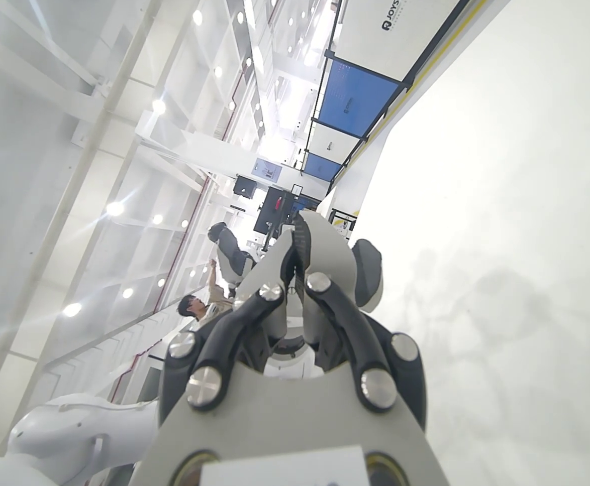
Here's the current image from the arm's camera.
Q: which one is more distant the white table at pixel (507, 170) or pixel (441, 42)
A: pixel (441, 42)
Q: which one is more distant pixel (95, 173) or pixel (462, 325)
A: pixel (95, 173)
Q: which one is more distant pixel (450, 34) or pixel (508, 245)
A: pixel (450, 34)
Q: which one is more distant pixel (166, 74) or pixel (506, 300)
A: pixel (166, 74)
Q: distance the white table at pixel (507, 170) and pixel (450, 34)
No need to be exact.
A: approx. 239 centimeters
Q: distance pixel (166, 74) and pixel (95, 173)
No need to be exact.
A: approx. 173 centimeters
